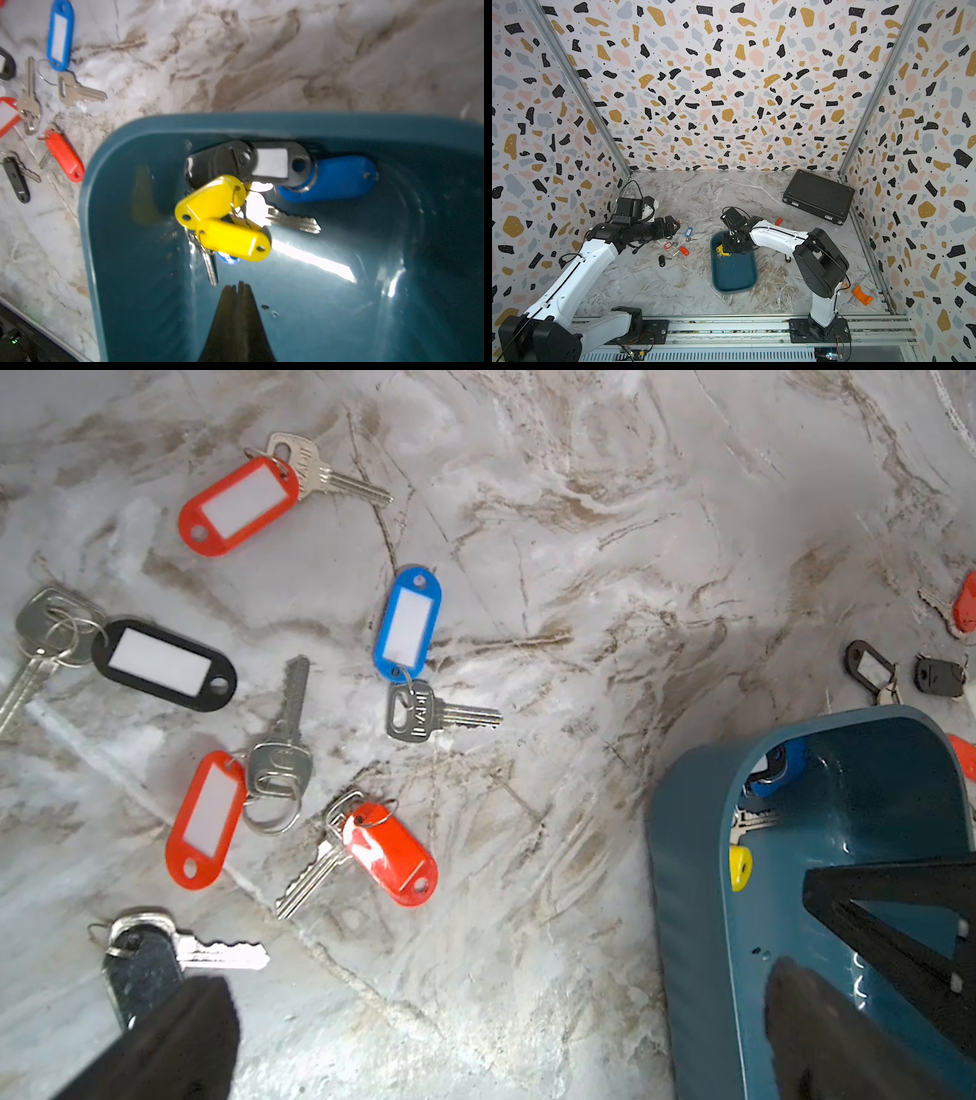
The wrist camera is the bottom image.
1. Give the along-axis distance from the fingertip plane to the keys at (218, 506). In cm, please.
Around 16.9 cm to go.
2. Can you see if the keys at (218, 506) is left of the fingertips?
Yes
